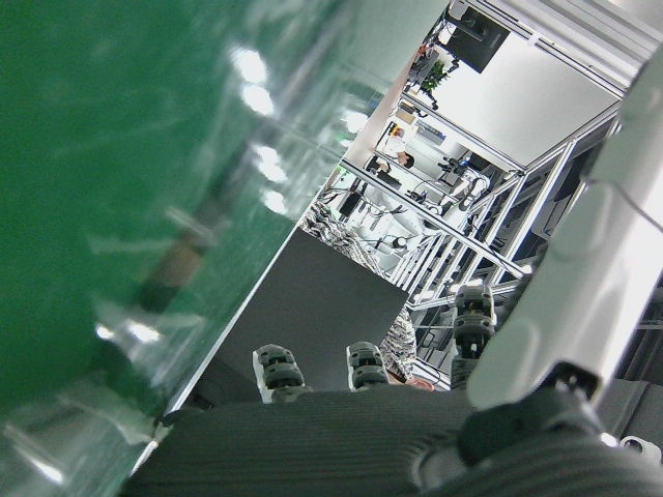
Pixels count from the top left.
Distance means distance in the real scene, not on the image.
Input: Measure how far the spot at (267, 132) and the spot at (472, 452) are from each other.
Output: Somewhere around 11.5 centimetres.
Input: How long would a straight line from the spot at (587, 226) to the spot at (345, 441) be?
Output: Best guess: 10.5 centimetres.
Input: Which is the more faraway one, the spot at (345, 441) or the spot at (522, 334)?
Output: The spot at (345, 441) lies farther out.
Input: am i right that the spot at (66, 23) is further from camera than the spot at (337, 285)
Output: no
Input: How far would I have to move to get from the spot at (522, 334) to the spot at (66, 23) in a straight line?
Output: It comes to 13.9 centimetres.
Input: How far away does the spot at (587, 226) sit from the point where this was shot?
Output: Maybe 9.9 centimetres.
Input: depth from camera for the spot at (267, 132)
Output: Its depth is about 16.1 centimetres.
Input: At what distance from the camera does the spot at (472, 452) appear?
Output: I'd say 9.5 centimetres.
